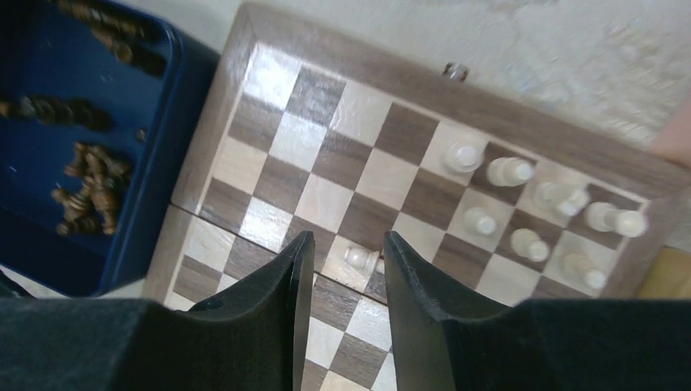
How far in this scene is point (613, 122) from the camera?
21.8cm

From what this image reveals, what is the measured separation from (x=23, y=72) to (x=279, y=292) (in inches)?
13.30

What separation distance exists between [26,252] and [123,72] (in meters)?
0.147

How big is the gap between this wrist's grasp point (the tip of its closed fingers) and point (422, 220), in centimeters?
8.1

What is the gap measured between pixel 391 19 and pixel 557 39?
4.14 inches

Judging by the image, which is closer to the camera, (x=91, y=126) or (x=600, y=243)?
(x=600, y=243)

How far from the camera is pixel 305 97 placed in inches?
8.73

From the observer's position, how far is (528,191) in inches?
8.12

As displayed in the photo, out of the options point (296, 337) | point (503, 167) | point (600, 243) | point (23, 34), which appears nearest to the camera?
point (296, 337)

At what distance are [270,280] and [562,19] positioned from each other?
23.8cm

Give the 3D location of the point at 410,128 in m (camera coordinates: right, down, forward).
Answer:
(0.035, -0.044, 0.214)

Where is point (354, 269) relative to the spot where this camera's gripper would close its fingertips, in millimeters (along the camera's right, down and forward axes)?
(3, 28, 77)

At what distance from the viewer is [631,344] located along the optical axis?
1.24 inches

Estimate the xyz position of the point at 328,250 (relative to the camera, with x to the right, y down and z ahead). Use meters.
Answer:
(-0.015, 0.032, 0.228)

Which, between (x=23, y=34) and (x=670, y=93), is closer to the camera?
(x=670, y=93)

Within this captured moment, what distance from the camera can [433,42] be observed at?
230 millimetres

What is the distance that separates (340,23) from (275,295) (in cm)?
21.3

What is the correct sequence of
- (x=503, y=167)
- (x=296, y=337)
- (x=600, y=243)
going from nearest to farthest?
(x=296, y=337), (x=503, y=167), (x=600, y=243)

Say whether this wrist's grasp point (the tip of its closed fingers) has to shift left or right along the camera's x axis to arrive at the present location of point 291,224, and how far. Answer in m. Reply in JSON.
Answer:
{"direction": "left", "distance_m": 0.038}

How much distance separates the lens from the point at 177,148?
22.8 centimetres

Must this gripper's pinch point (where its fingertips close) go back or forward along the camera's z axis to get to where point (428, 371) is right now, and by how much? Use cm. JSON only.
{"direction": "back", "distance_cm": 8.5}

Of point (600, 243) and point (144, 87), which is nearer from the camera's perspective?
point (600, 243)

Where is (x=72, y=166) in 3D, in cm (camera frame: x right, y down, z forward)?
(-21.1, -2.6, 26.4)

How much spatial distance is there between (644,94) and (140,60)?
32.7 cm

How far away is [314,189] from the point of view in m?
0.226

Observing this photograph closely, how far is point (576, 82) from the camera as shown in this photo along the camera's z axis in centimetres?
21.9

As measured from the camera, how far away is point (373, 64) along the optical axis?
0.214 m
